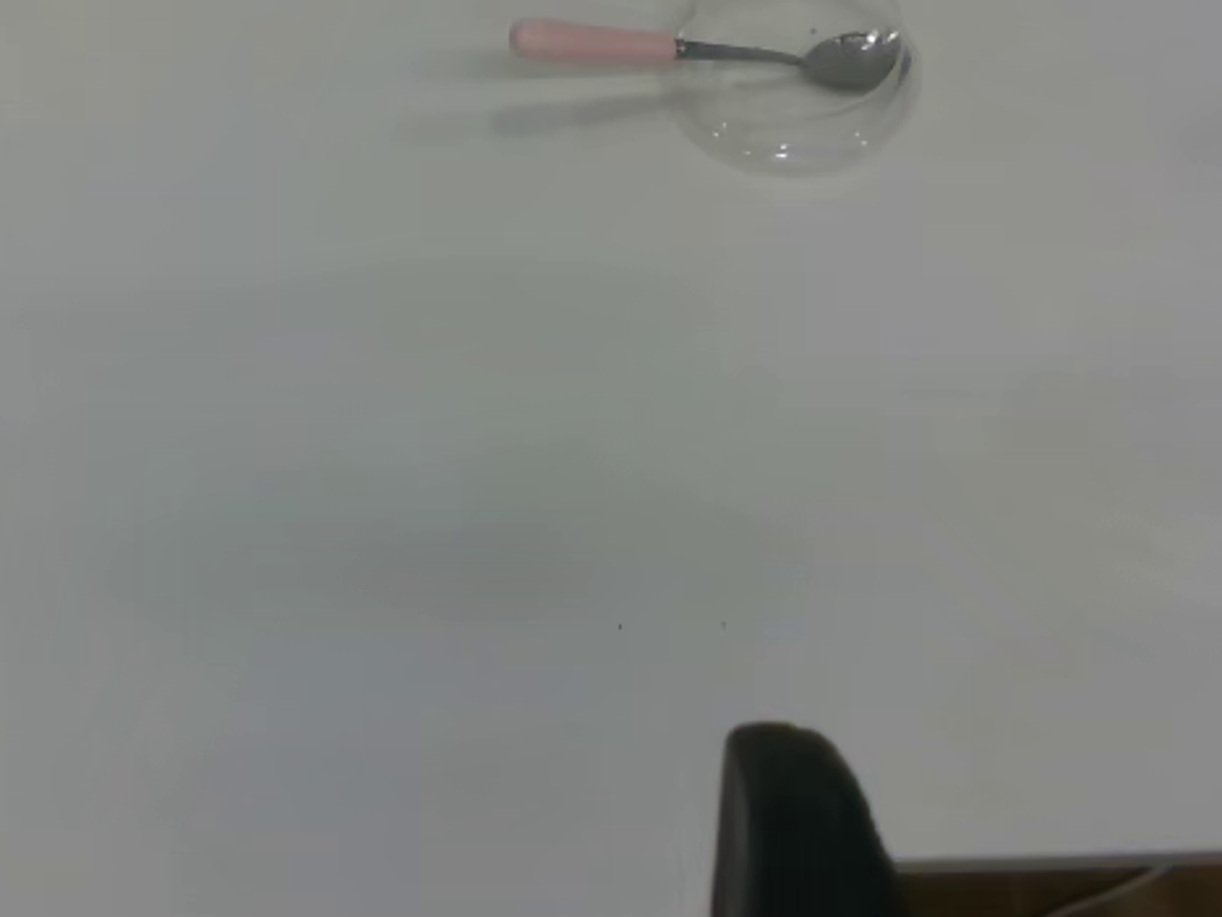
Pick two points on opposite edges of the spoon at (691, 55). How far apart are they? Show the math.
Real size ≈ 14.2 cm
Edges: (512, 49), (896, 63)
Apparent size = √((896 - 512)² + (63 - 49)²) = 384 px
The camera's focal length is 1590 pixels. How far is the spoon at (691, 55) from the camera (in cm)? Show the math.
Depth = focal length · real size / apparent size = 1590 · 14.2 / 384 = 58.8 cm
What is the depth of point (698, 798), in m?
0.464
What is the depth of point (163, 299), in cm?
54.1
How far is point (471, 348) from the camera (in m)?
0.532
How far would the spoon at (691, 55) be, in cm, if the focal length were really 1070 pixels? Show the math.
Depth = focal length · real size / apparent size = 1070 · 14.2 / 384 = 39.6 cm
